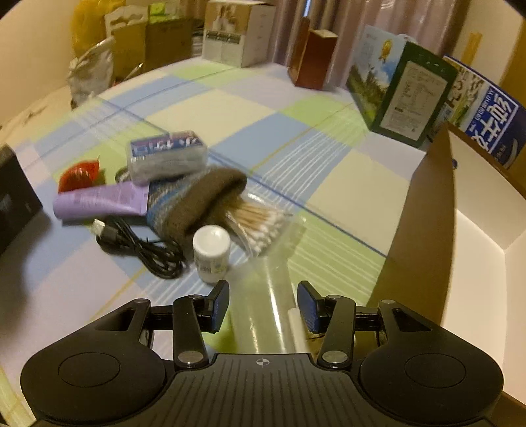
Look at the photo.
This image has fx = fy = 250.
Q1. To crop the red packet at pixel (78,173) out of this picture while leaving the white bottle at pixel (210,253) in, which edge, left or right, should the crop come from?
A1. Left.

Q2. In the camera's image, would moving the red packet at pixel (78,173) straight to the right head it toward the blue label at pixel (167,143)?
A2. Yes.

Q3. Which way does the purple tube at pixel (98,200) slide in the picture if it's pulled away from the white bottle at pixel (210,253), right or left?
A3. Left.

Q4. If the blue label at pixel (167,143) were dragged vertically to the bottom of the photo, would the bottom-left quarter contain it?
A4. Yes.

